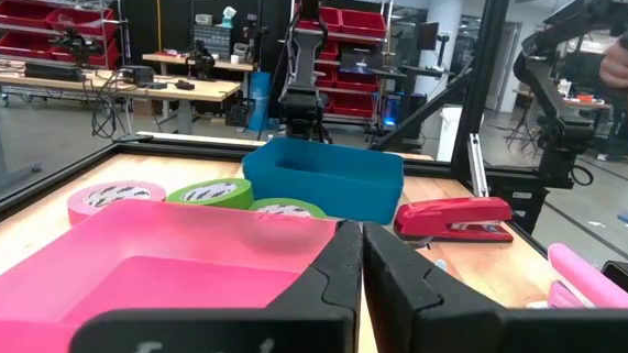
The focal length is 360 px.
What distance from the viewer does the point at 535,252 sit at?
0.496 m

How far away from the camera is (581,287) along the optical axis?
0.311m

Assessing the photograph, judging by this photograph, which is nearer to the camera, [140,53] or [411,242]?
[411,242]

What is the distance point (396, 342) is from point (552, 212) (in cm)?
341.4

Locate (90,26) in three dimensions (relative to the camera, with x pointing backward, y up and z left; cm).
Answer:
(-366.4, 150.5, 224.1)

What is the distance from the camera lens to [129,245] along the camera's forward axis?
40.7cm

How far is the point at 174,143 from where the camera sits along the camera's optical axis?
789mm

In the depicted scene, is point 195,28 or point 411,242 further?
point 195,28

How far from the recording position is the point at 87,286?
0.352 meters

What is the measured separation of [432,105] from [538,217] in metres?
0.375

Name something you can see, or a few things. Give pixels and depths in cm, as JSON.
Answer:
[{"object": "pink tray", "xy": [141, 274], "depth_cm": 38.1}]

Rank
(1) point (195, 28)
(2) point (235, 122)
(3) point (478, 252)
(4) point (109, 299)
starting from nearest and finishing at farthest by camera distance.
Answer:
(4) point (109, 299)
(3) point (478, 252)
(2) point (235, 122)
(1) point (195, 28)

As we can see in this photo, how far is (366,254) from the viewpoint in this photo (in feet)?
0.302

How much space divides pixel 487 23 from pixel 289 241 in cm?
58.9

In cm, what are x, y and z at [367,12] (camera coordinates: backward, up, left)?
(-378.7, 175.7, -58.2)

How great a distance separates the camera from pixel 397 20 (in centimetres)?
404.6

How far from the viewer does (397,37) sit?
4.076 meters

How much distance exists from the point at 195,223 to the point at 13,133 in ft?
13.223
